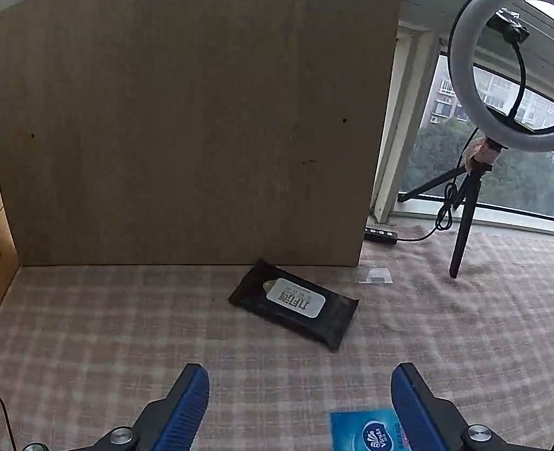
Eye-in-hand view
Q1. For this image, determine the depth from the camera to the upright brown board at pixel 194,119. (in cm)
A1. 36.6 cm

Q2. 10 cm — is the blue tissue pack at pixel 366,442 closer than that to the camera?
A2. no

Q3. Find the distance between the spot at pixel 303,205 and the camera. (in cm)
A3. 42.2 cm

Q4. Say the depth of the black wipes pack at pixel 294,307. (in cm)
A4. 38.9 cm

